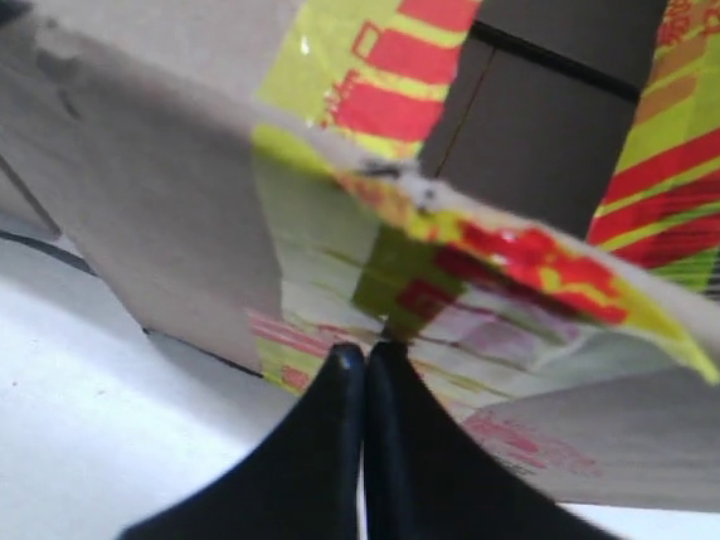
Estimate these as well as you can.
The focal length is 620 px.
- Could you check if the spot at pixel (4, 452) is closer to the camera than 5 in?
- no
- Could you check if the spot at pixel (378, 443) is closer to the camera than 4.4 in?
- yes
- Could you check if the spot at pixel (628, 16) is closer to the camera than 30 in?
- yes
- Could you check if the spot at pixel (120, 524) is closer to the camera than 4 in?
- no
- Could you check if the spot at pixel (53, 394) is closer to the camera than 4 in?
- no
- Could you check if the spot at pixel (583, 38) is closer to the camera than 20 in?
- yes
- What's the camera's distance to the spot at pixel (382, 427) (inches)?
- 3.5 in
